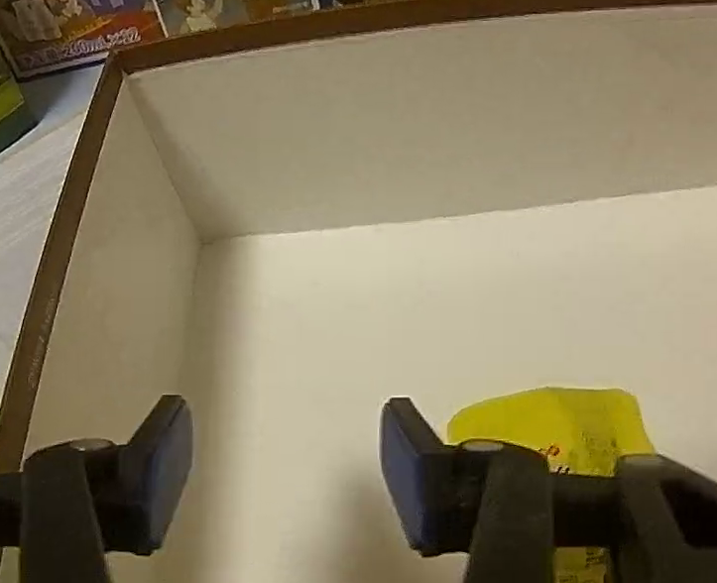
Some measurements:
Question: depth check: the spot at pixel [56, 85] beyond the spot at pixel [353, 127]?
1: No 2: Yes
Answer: 2

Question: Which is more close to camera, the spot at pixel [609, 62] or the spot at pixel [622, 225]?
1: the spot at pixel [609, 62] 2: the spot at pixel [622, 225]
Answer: 1

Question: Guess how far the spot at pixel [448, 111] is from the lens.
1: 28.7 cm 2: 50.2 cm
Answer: 1

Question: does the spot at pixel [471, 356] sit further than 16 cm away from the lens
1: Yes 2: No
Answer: 1

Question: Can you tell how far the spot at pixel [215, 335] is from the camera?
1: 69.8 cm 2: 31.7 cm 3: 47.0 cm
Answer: 2

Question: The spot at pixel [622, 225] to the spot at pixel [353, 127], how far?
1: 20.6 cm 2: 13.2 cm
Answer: 2

